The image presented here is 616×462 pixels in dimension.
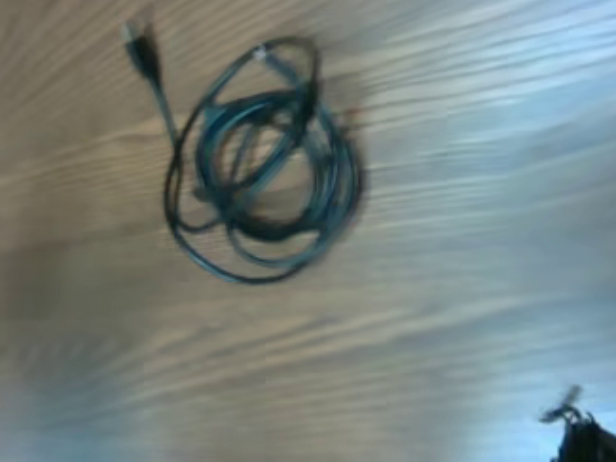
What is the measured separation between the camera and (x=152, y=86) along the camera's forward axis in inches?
17.48

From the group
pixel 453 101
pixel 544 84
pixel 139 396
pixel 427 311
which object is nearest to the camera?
pixel 544 84

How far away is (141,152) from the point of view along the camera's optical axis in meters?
0.462

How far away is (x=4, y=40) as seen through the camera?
50.5 centimetres

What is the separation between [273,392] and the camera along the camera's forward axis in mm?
450

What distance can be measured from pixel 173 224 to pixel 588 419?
11.86 inches

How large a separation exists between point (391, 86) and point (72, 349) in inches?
14.34

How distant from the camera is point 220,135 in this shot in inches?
16.84

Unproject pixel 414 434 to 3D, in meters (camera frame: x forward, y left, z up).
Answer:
(0.408, -0.068, -0.133)

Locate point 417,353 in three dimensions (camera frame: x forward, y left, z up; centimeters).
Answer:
(39.7, -6.9, -7.7)

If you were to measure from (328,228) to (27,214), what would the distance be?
292mm

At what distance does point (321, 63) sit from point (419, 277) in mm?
148

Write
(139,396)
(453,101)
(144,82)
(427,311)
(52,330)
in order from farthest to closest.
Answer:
(52,330), (139,396), (144,82), (427,311), (453,101)

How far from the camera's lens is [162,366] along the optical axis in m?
0.494

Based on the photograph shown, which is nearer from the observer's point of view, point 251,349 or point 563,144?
point 563,144

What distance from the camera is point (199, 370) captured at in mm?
477

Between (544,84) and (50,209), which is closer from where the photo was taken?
(544,84)

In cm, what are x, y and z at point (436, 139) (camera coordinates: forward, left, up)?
(36.7, -7.5, 5.4)

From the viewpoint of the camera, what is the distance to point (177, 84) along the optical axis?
437 millimetres

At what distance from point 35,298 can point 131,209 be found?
0.502 feet

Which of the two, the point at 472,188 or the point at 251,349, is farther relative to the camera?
the point at 251,349

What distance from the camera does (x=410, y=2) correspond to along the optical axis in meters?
0.359

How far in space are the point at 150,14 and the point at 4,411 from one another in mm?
424
